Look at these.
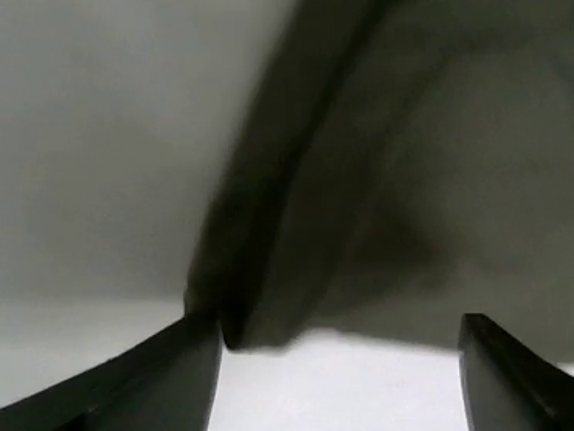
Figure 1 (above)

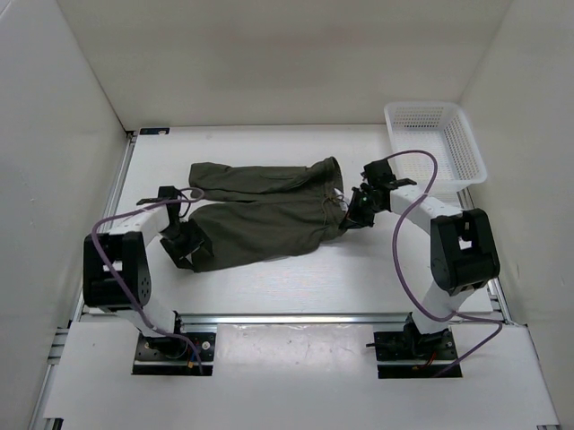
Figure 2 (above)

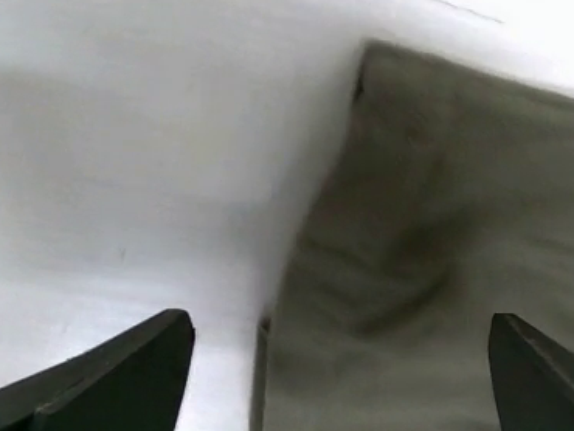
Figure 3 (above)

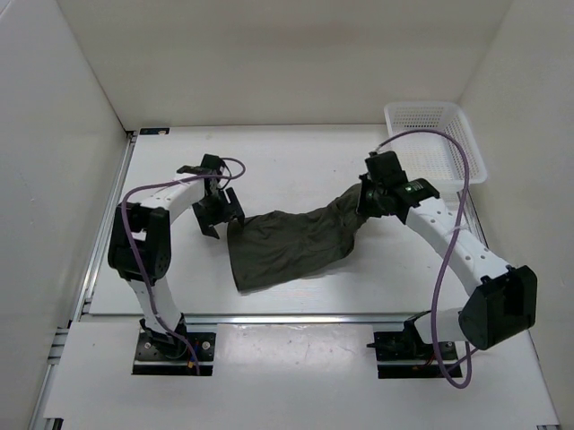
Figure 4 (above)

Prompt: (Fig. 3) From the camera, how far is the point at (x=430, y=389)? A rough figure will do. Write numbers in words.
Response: twenty-one centimetres

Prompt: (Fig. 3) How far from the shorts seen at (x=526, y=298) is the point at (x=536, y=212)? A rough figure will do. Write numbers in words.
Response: three centimetres

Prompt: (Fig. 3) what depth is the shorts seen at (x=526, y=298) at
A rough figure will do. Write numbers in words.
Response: nineteen centimetres

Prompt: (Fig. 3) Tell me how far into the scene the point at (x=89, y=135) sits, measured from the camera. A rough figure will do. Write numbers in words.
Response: fifteen centimetres

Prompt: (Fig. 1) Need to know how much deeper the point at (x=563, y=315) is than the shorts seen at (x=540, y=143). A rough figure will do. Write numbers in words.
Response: six centimetres

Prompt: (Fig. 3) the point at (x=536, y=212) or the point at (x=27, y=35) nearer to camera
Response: the point at (x=27, y=35)

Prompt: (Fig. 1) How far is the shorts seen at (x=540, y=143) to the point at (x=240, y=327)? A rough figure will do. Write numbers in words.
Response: nine centimetres

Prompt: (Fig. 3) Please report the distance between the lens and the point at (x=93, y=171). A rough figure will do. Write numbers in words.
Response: fifteen centimetres

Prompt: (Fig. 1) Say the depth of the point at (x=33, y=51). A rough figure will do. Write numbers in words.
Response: ten centimetres

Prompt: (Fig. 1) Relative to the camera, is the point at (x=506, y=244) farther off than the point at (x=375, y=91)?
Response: yes

